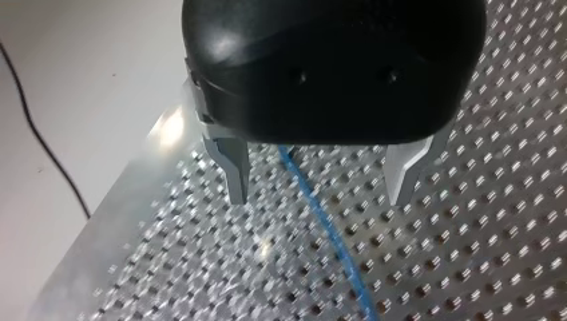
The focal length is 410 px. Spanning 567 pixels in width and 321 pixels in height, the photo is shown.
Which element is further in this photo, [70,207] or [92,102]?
[92,102]

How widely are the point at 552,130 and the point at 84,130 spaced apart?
138.8cm

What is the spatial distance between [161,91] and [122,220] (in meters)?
1.136

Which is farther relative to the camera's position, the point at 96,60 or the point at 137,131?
the point at 96,60

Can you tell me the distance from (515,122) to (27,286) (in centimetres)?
120.5

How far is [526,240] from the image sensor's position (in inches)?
10.89

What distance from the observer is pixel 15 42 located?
65.79 inches

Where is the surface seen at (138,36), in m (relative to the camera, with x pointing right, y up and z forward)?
(-0.566, 0.505, 1.554)

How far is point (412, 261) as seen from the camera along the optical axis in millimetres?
286

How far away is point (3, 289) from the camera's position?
1089 mm

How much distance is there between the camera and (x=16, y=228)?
117.8 cm

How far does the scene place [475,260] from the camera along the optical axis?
10.95 inches

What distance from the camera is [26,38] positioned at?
1668 millimetres

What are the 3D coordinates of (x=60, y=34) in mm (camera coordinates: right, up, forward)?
(-907, 542, 1636)

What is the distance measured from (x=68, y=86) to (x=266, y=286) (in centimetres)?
147.1

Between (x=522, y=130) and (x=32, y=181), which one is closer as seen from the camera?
(x=522, y=130)

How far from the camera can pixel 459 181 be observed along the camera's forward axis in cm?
30.4
